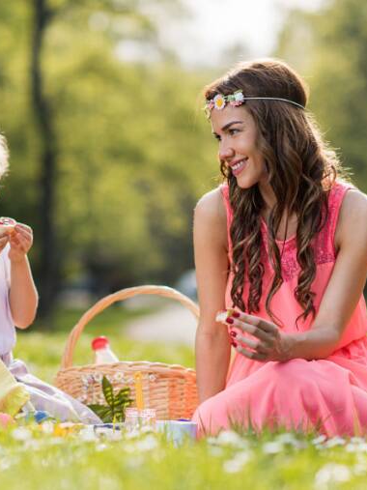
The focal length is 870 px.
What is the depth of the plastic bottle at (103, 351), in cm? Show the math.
Opposite edges: (103, 335), (103, 364)
Physical size ≈ 18.1 cm
Size in the image = 364 - 335 = 29 px
Depth = focal length * physical size / size in the image = 870 * 18.1 / 29 = 543.0 cm
